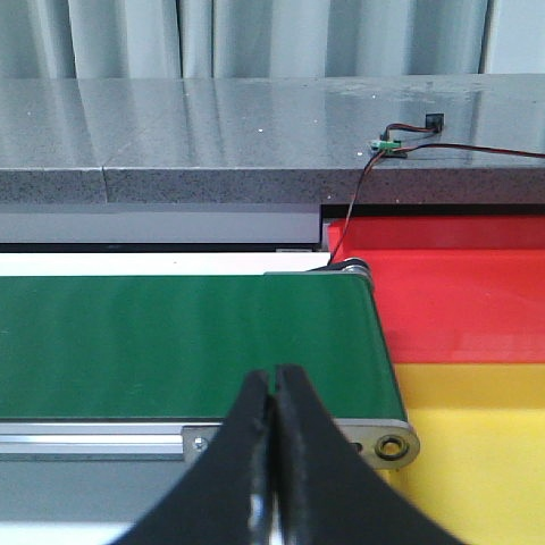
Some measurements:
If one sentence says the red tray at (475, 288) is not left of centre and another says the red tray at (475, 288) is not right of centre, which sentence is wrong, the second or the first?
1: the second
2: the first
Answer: 1
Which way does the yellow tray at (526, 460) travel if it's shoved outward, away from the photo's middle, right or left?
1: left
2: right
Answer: 2
